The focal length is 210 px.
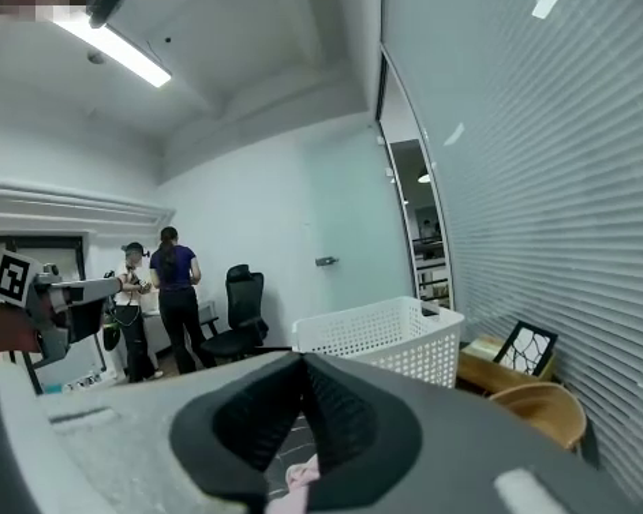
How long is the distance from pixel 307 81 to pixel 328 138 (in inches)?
37.93

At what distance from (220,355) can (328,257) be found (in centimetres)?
138.5

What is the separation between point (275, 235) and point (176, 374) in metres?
2.069

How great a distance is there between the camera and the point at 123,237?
2083 mm

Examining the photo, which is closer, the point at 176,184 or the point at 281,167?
the point at 281,167

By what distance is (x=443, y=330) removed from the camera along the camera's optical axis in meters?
0.379

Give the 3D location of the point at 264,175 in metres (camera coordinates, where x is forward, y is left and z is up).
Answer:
(2.195, 0.646, 0.940)

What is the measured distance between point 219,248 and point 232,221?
39.6 centimetres

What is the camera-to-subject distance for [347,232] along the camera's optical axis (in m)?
2.058

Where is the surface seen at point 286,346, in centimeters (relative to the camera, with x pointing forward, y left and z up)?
(229.2, 40.5, -106.4)

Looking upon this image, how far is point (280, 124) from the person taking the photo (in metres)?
2.180

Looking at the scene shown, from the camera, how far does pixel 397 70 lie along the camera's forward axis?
96.3cm

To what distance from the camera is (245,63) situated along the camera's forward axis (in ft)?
6.081

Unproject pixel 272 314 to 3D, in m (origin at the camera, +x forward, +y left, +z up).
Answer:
(2.299, 0.563, -0.669)

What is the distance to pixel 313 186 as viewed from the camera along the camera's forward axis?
2089 millimetres

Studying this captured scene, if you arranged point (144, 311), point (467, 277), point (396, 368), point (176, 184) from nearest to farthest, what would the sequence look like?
point (396, 368) → point (467, 277) → point (144, 311) → point (176, 184)

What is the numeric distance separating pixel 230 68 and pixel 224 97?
1.647 feet

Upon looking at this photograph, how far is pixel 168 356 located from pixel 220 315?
3.718ft

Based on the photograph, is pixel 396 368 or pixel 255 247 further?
pixel 255 247

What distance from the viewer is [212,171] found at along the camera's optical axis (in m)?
2.342

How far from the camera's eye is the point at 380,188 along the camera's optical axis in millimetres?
1964

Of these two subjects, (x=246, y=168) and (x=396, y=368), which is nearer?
(x=396, y=368)

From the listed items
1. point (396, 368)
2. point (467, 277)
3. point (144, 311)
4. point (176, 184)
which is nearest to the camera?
point (396, 368)
